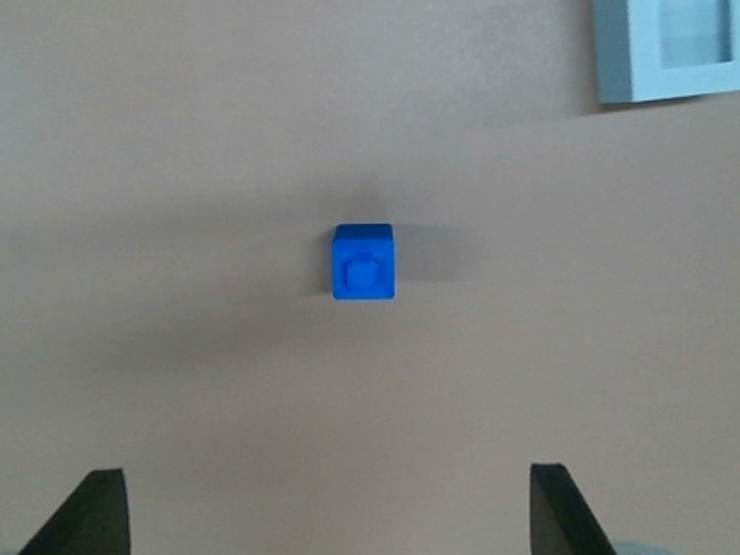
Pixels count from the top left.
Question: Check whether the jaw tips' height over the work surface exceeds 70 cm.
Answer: No.

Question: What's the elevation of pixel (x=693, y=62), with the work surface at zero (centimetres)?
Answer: 7.1

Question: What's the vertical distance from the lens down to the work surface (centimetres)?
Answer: 56.0

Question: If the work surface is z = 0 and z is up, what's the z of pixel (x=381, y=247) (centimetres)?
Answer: 6.6

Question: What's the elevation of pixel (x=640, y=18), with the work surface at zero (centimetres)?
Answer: 7.8

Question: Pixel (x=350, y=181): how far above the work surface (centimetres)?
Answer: 0.0

